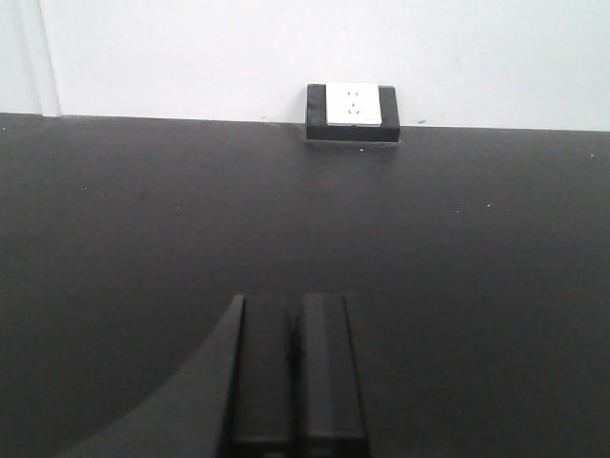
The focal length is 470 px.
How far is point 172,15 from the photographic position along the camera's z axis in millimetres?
734

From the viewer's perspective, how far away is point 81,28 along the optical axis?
74.1 centimetres

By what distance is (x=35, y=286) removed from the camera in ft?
1.263

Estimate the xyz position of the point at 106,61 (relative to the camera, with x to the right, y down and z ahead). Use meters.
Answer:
(-0.304, -0.240, 0.768)

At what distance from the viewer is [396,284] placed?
0.402 meters

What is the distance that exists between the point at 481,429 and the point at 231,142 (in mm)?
539

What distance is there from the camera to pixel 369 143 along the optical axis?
733mm

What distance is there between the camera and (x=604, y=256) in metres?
0.454

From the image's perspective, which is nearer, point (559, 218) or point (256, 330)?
point (256, 330)

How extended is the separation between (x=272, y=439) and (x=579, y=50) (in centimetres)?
88.4

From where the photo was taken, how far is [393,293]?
0.390m

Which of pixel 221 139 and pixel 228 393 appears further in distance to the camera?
pixel 221 139

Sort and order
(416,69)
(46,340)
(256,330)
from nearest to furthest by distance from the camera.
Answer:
(256,330) → (46,340) → (416,69)

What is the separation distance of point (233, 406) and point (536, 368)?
307 millimetres

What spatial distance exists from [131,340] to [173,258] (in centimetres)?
10.7

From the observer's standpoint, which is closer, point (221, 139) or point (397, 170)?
point (397, 170)

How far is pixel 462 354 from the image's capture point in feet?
1.079

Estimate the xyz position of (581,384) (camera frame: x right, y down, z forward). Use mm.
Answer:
(188, 114, 308)

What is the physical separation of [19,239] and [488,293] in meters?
0.427

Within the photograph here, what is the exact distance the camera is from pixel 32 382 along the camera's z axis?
0.297 m

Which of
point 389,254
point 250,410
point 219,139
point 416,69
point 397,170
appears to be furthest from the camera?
point 416,69

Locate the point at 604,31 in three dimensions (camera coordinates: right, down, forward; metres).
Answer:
(0.495, -0.282, 0.748)

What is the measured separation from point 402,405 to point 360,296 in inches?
12.18
